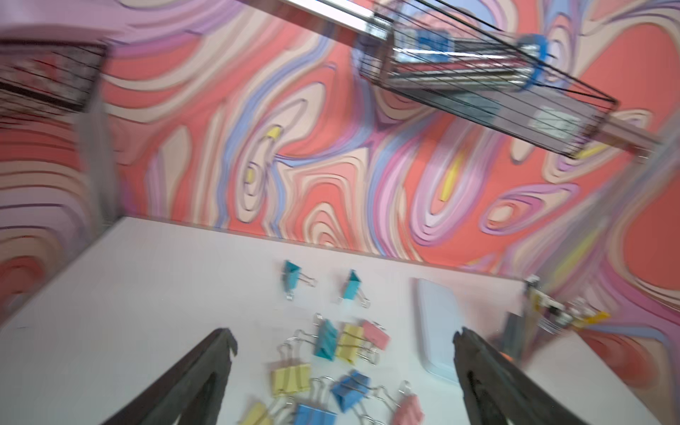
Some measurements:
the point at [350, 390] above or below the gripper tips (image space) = Below.
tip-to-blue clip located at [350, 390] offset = 1.4 cm to the right, 27.8 cm down, 12.9 cm forward.
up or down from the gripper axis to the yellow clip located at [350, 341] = Down.
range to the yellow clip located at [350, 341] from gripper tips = 33.6 cm.
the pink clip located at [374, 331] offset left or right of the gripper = 6.0 cm to the right.
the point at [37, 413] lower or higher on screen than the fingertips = Lower.
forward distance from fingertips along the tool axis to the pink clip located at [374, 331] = 22.3 cm.
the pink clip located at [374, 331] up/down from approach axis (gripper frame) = 28.5 cm down.
